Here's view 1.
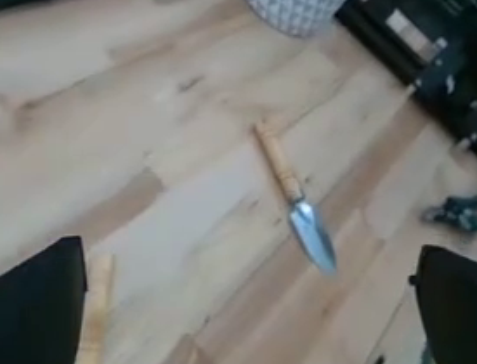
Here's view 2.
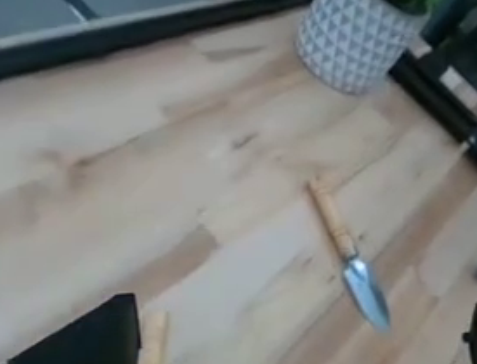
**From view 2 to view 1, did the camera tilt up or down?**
Down

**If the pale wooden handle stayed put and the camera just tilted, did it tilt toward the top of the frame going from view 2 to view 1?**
No

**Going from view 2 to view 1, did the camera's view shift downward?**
Yes

